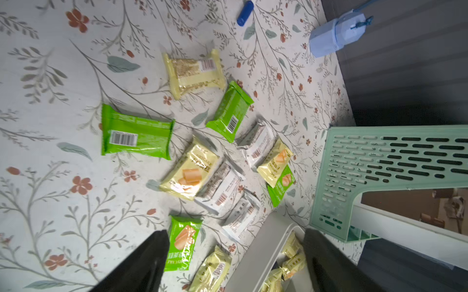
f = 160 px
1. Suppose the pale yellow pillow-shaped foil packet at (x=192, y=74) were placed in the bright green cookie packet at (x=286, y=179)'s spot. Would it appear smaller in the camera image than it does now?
Yes
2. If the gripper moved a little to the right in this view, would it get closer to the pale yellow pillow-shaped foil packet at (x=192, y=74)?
No
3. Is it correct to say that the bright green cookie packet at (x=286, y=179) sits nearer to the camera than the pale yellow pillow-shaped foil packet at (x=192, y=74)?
No
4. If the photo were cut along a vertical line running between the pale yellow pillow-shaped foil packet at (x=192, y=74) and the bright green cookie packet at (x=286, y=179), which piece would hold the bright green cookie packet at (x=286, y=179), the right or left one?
Right
